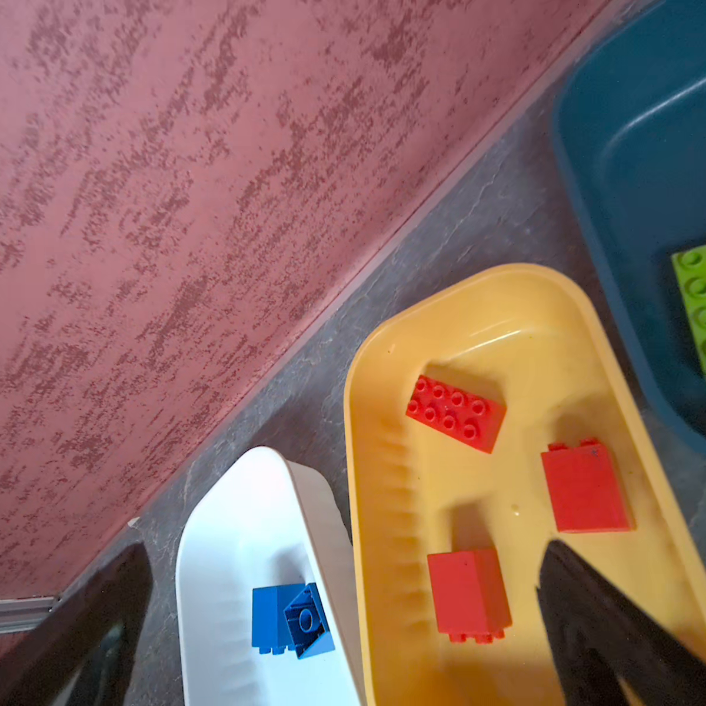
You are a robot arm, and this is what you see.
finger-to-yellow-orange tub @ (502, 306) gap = 21.2 cm.
